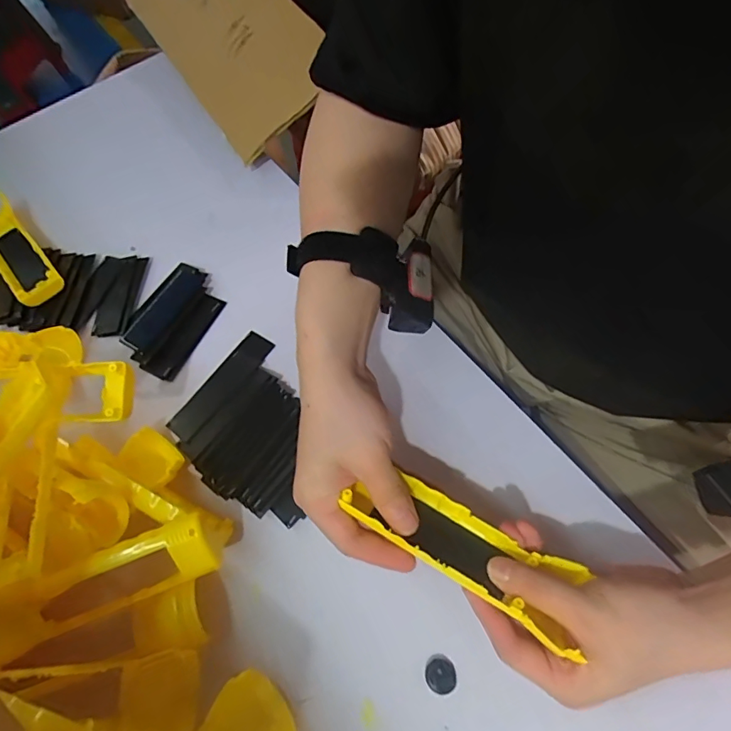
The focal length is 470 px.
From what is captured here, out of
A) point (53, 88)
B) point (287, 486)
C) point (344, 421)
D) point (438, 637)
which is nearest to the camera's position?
point (344, 421)

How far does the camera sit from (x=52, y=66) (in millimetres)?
1748

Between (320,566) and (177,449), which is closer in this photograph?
(320,566)

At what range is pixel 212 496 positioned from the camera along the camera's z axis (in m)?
0.367

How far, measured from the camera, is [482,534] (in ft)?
0.989

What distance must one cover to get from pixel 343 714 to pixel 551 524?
0.616ft

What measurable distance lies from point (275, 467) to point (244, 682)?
0.141m

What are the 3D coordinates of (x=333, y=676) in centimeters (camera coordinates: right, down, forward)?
(-2.1, 20.3, 30.8)

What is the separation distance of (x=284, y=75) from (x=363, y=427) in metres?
0.720

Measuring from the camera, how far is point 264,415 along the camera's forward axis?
0.388 meters

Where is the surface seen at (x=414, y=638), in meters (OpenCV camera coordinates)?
(0.033, 0.185, 0.320)

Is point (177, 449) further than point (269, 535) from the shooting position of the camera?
Yes

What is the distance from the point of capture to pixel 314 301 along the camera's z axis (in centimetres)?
31.3

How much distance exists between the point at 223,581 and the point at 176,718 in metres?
0.080

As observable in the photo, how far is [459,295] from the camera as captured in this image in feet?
1.547

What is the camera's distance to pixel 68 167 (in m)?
0.693

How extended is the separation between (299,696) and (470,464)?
0.195 meters

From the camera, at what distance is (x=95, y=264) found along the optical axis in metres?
0.481

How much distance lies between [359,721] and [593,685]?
0.470ft

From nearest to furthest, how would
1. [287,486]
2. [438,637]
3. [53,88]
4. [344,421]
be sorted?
[344,421], [438,637], [287,486], [53,88]

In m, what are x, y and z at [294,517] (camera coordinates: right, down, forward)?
(-0.054, 0.115, 0.357)

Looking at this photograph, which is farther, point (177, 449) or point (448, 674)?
point (177, 449)

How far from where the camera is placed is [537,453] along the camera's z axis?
0.370m
